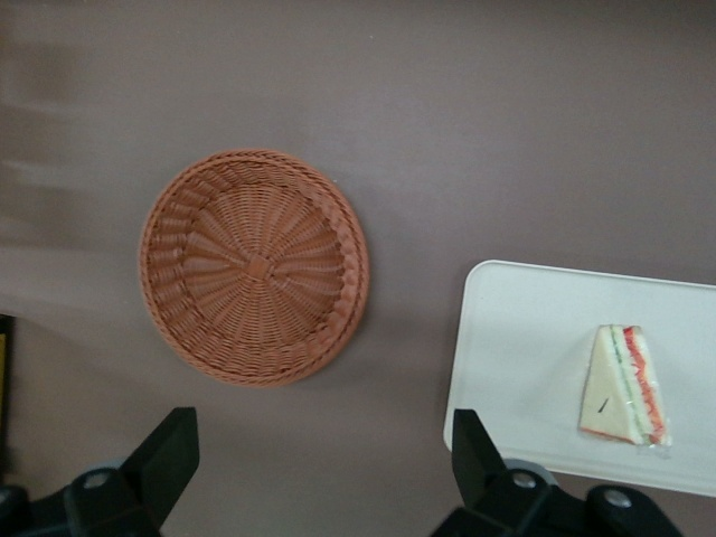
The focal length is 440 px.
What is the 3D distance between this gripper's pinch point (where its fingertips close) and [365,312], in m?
0.41

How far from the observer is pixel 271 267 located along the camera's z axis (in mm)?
567

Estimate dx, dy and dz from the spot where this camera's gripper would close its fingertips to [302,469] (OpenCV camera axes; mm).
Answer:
(-70, 221, 444)

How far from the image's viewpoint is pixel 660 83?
0.51m

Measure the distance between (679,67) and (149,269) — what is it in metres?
0.68

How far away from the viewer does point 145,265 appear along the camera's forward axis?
0.54m

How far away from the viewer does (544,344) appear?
0.55m

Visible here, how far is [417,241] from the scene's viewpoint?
0.56 metres

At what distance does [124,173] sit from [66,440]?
0.41m

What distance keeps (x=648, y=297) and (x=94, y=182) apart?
742 millimetres

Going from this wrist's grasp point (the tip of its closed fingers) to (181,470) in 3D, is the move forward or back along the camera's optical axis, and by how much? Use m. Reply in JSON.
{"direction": "back", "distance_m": 0.028}

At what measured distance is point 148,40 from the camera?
1.859ft

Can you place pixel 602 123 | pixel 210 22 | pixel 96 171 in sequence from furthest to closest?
pixel 96 171, pixel 210 22, pixel 602 123

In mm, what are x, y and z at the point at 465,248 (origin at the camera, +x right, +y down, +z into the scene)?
(133, -32, 552)

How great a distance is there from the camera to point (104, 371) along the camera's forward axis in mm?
624

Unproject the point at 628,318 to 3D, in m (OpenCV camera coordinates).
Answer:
(0.334, 0.055, 0.539)

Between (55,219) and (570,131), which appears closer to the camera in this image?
(570,131)

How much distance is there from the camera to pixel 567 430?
560 mm

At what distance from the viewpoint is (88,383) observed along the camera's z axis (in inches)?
24.75

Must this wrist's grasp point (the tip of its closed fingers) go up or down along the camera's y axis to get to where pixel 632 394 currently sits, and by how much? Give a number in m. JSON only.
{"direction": "down", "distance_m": 0.081}

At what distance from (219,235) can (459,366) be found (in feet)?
1.18

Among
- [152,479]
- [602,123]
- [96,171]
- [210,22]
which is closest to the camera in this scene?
[152,479]

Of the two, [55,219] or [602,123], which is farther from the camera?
[55,219]

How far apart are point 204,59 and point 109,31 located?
13.6cm

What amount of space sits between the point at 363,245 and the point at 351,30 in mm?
272

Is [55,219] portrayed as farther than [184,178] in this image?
Yes

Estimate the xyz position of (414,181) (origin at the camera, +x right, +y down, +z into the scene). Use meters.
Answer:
(0.068, -0.117, 0.549)
